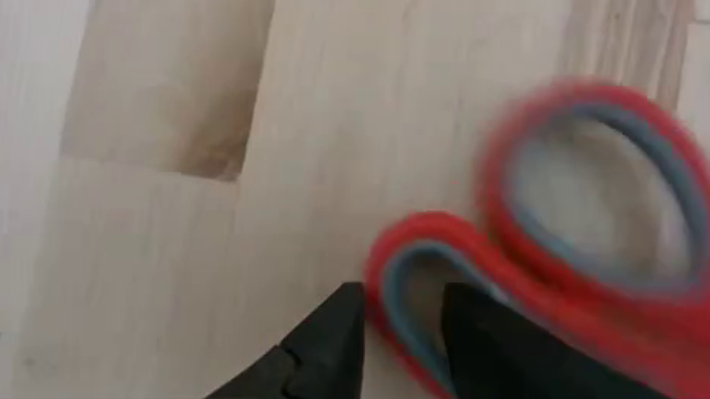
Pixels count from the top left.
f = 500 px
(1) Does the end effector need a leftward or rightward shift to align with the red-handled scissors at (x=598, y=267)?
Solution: Going by the photo, right.
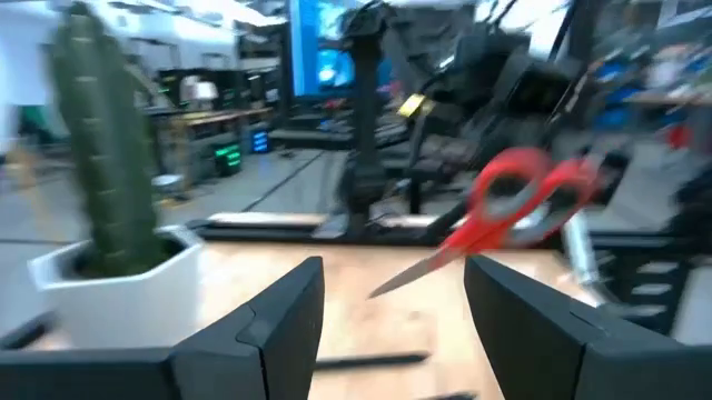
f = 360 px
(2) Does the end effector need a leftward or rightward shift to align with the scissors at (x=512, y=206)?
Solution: Going by the photo, right.
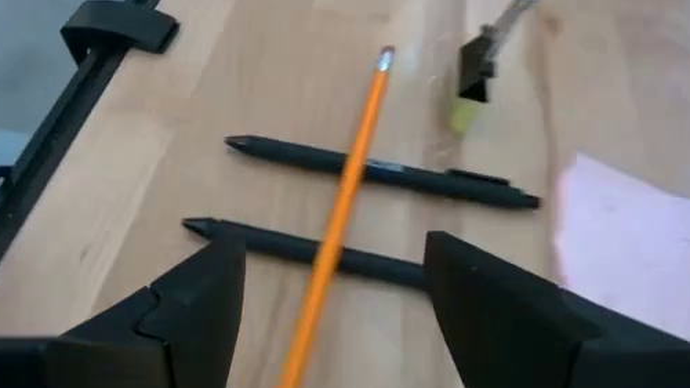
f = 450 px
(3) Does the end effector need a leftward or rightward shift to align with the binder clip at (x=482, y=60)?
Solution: Going by the photo, right.
